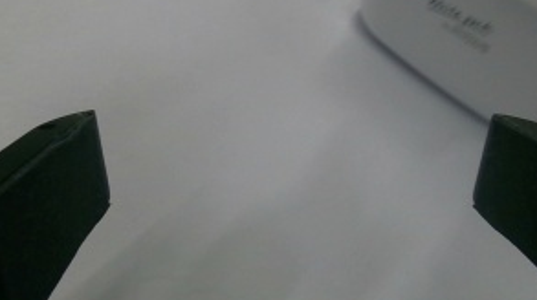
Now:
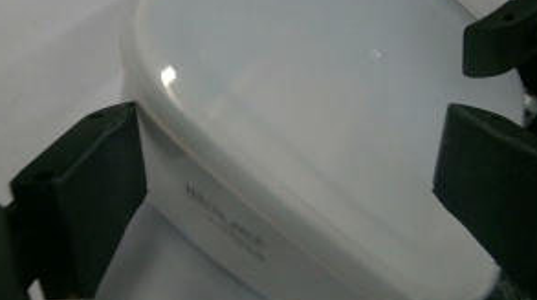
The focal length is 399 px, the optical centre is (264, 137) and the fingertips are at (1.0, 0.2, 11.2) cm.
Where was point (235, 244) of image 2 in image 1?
[461, 43]
